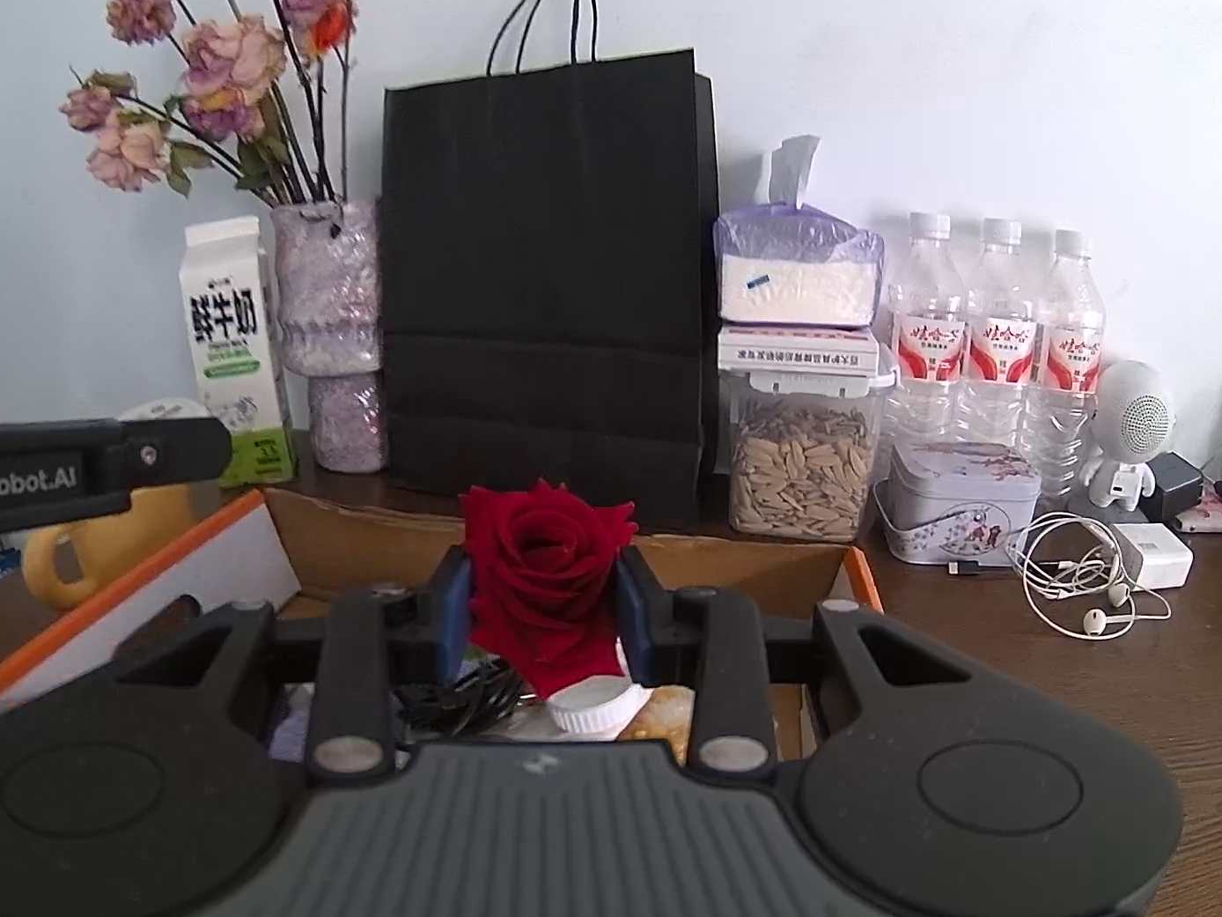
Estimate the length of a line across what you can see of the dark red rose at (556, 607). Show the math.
True size ≈ 4.6 cm
Edges: (546, 484), (563, 687)
Size in the image = √((563 - 546)² + (687 - 484)²) = 204 px
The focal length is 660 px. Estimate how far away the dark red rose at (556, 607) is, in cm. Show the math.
Depth = focal length · true size / size in the image = 660 · 4.6 / 204 = 14.9 cm
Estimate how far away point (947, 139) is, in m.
0.407
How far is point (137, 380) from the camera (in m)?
0.842
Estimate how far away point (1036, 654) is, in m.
0.268
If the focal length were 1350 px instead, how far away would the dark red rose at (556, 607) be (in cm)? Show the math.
Depth = focal length · true size / size in the image = 1350 · 4.6 / 204 = 30.4 cm
